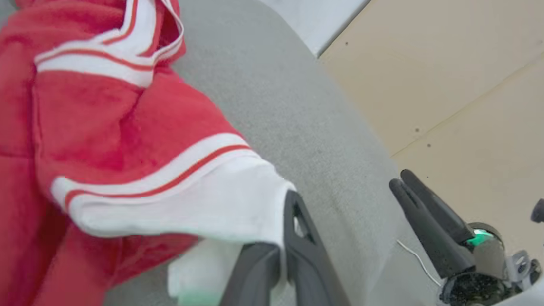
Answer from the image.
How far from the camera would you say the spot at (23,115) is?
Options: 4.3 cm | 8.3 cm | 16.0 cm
16.0 cm

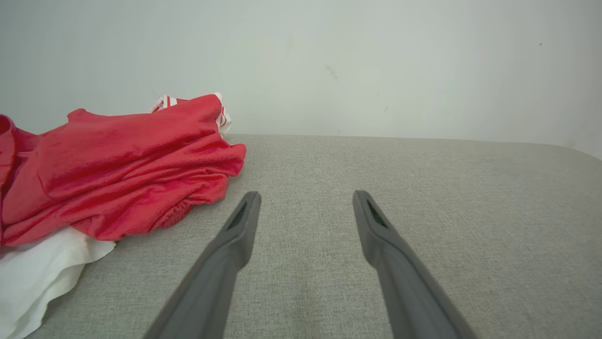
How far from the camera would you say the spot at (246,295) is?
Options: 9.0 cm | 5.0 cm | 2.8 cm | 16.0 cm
16.0 cm

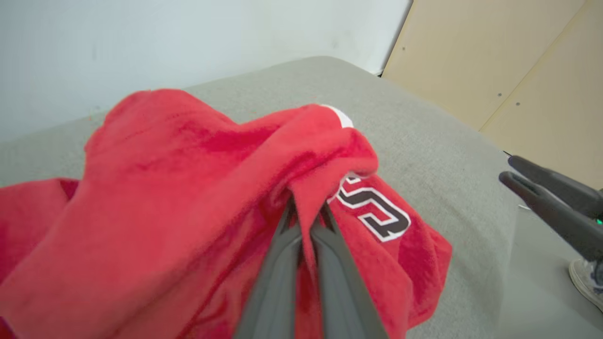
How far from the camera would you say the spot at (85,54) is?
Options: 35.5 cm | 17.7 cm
35.5 cm

